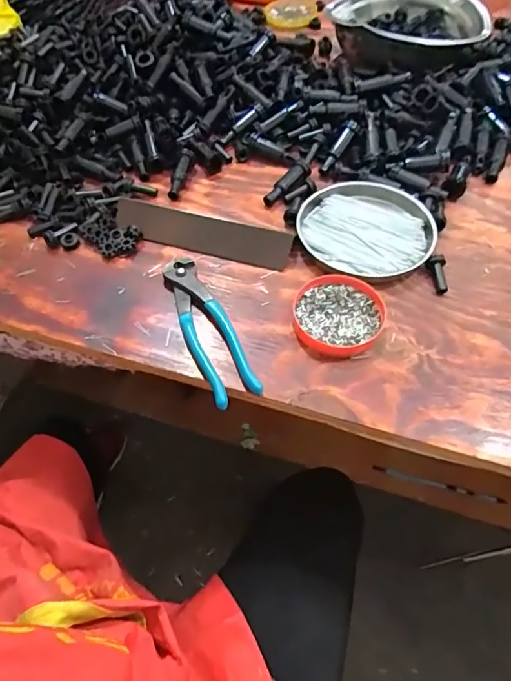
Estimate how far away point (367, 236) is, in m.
0.490
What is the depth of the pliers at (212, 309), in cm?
44.1
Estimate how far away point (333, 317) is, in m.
0.431
